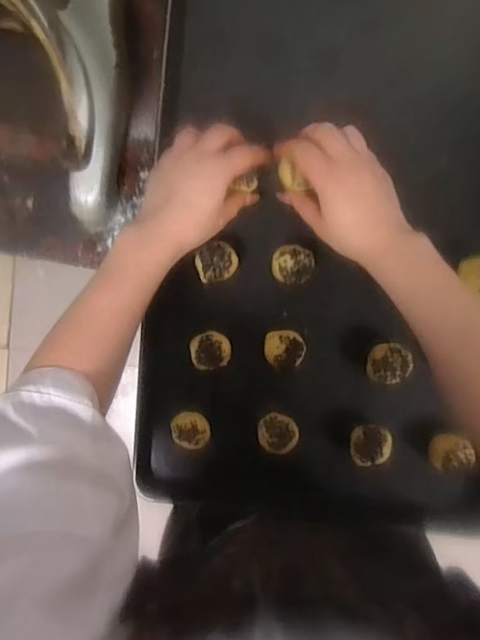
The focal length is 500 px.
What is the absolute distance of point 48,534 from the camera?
285mm

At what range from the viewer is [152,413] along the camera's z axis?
57.5 cm

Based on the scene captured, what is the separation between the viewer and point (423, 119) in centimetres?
53.6

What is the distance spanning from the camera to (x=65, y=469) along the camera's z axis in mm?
314

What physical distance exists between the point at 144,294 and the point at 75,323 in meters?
0.059

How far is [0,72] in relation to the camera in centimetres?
79.5

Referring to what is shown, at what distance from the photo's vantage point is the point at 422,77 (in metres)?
0.523

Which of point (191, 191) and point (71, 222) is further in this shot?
point (71, 222)

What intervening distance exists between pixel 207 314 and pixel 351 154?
24.6 cm

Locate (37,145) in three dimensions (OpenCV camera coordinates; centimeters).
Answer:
(-34.1, -29.0, 83.8)

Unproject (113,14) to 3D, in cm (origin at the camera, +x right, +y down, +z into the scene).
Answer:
(-18.5, -44.0, 74.0)

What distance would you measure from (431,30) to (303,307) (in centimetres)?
30.0

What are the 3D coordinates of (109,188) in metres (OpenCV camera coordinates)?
(-0.207, -0.206, 0.790)

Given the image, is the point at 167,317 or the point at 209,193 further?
the point at 167,317

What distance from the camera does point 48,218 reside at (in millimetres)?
864

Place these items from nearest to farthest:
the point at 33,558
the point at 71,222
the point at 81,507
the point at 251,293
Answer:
the point at 33,558 < the point at 81,507 < the point at 251,293 < the point at 71,222

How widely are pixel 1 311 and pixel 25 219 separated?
0.572 m

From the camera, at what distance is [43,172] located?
2.783 ft

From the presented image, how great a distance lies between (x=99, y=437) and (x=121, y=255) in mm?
148

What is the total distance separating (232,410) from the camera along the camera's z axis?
61.3 cm

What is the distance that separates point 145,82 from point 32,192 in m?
0.274

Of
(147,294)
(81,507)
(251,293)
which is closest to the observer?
(81,507)

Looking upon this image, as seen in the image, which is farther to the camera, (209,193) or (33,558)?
(209,193)
